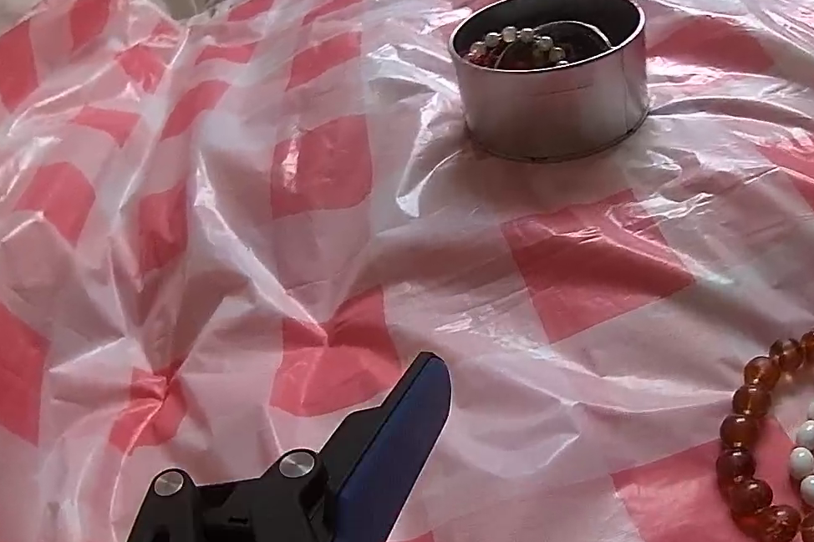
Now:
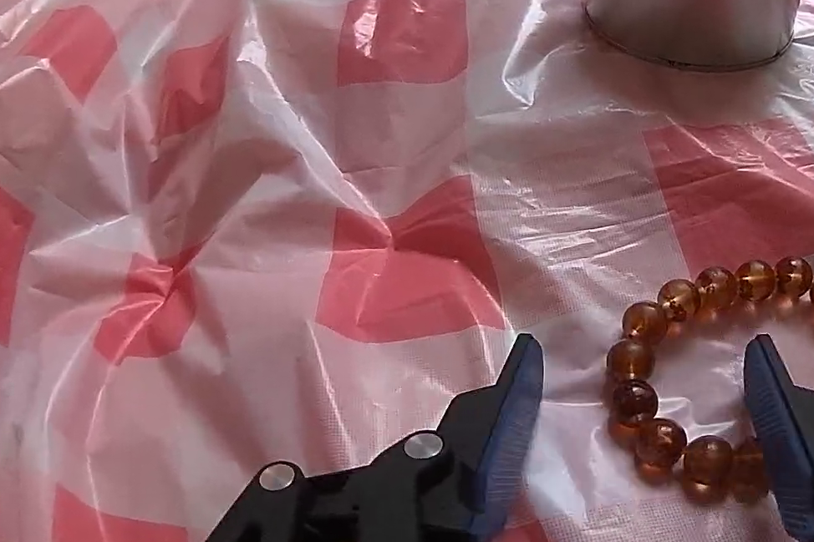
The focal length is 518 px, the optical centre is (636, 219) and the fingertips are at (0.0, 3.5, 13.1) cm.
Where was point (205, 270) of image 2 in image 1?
[189, 375]
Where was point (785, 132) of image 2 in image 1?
[625, 202]
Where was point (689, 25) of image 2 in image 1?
[540, 126]
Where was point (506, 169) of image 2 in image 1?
[402, 272]
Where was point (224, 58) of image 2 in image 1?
[184, 202]
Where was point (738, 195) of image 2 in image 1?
[583, 264]
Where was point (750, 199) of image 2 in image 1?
[593, 266]
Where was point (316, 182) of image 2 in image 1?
[265, 300]
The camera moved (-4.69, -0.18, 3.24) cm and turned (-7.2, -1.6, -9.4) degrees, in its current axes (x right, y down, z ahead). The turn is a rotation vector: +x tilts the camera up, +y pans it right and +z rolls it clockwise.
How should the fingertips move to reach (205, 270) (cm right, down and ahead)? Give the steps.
Same point in image 1: (189, 375)
Lens distortion: too large to triangulate
Depth ≈ 12.2 cm
Right of the camera ≈ -13.8 cm
Down from the camera ≈ 1.6 cm
Offset = (right, down, depth) - fingertips = (-13.8, 1.6, 12.2) - (0.0, 3.5, 13.1) = (-13.8, -1.9, -0.9) cm
Would closing now pinch that exact spot? no
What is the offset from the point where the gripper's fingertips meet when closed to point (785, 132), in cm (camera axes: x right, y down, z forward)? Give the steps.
Same point in image 1: (625, 202)
Lens distortion: small
Without the rotation = (625, 202) rotated by (7.2, 1.6, 9.4) degrees = (648, 136)
Disparity in x = 648 - 785 = -137 px
Pixels from centre = 648 - 636 = 12 px
Depth = (focal length · move right - pixels from centre · move ahead) / disparity = (518 · (-4.69) - 12 · 3.24) / (-137) = (-2429.42 - 38.88) / (-137) = -2468.3 / (-137) = 18.0 cm
Right of the camera ≈ 5.4 cm
Down from the camera ≈ -3.1 cm
Offset = (right, down, depth) - fingertips = (5.4, -3.1, 18.0) - (0.0, 3.5, 13.1) = (5.4, -6.6, 4.9) cm
Would closing now pinch that exact spot? no
